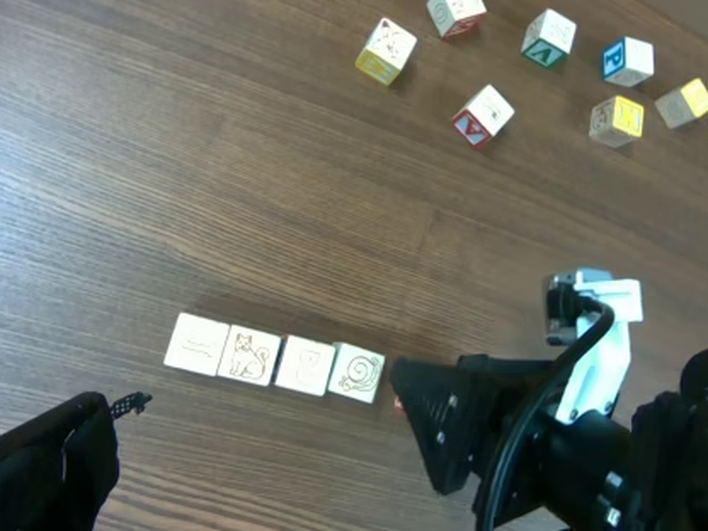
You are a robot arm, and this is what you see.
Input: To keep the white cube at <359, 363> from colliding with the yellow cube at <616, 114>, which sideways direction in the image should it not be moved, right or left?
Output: right
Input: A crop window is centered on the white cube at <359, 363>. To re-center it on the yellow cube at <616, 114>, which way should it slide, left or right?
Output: right
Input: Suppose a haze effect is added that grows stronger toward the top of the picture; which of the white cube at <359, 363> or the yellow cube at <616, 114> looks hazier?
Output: the yellow cube
